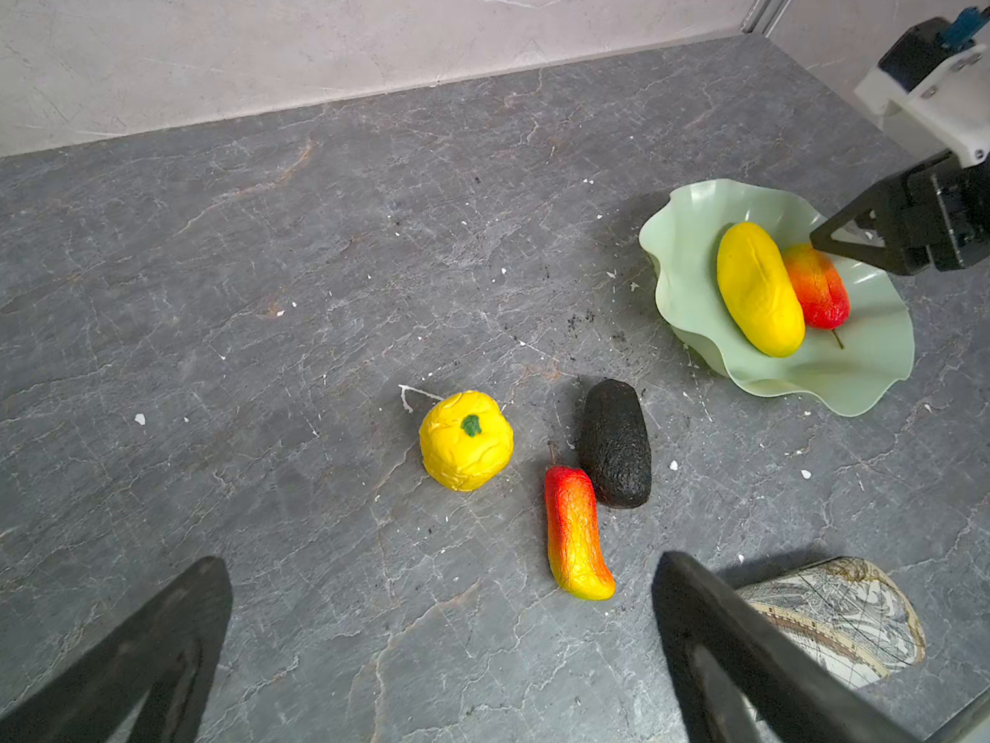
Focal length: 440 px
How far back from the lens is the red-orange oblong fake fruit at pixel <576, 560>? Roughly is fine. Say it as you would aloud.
two hundred eighty-seven millimetres
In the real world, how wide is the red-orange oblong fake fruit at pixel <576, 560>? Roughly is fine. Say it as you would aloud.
thirty-four millimetres
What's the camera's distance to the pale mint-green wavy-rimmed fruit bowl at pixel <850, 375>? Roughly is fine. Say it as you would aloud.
three hundred fifty millimetres
